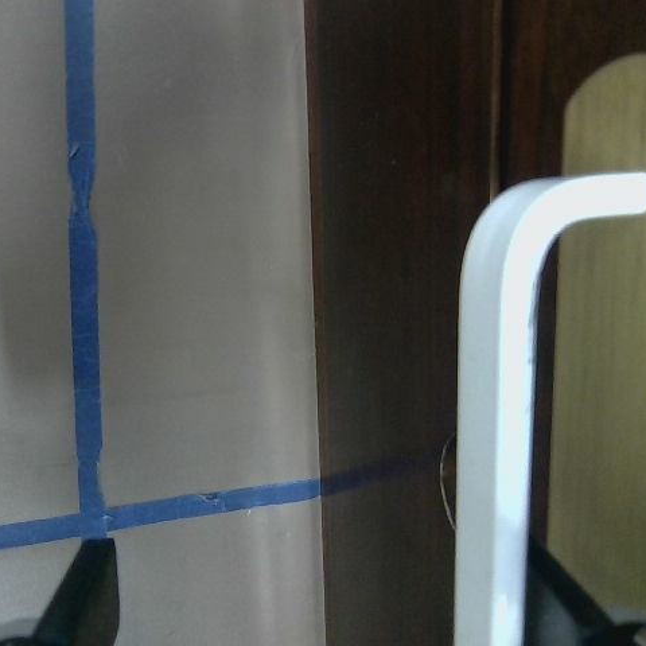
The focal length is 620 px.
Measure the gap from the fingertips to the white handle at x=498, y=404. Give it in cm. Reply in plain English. Distance from the claw tips to the white handle at x=498, y=404 is estimated at 7.2 centimeters.
